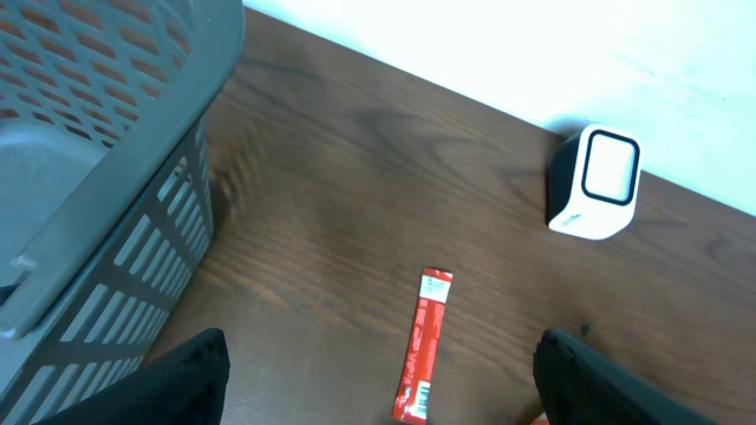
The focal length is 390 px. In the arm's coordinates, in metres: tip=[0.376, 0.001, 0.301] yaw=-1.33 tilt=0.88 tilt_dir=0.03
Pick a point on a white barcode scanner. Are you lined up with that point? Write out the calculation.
White barcode scanner: at (594, 170)
Where the gripper would land if lowered vertically: (298, 367)
Error right in the image ≈ 0.319 m
Error up in the image ≈ 0.221 m
Image right, in the arm's axes = (cos(yaw), sin(yaw)) = (cos(-1.33), sin(-1.33)) = (0.238, -0.971)
Image up, in the arm's axes = (-sin(yaw), cos(yaw)) = (0.971, 0.238)
Move = error right * image right + error up * image up = 0.319 * (0.238, -0.971) + 0.221 * (0.971, 0.238) = (0.291, -0.257) m
Goal = tip + move = (0.376, 0.001) + (0.291, -0.257) = (0.667, -0.256) m
Distance to move = sqrt(0.291^2 + (-0.257)^2) = 0.388 m
Lined up (within 0.02 m)? 0.388 >= 0.02, so no
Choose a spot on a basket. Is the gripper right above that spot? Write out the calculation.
Basket: at (116, 65)
Where the gripper would land if lowered vertically: (298, 367)
Error right in the image ≈ -0.146 m
Error up in the image ≈ 0.177 m
Image right, in the arm's axes = (cos(yaw), sin(yaw)) = (cos(-1.33), sin(-1.33)) = (0.238, -0.971)
Image up, in the arm's axes = (-sin(yaw), cos(yaw)) = (0.971, 0.238)
Move = error right * image right + error up * image up = -0.146 * (0.238, -0.971) + 0.177 * (0.971, 0.238) = (0.137, 0.184) m
Goal = tip + move = (0.376, 0.001) + (0.137, 0.184) = (0.513, 0.185) m
Distance to move = sqrt(0.137^2 + 0.184^2) = 0.229 m
Lined up (within 0.02 m)? 0.229 >= 0.02, so no
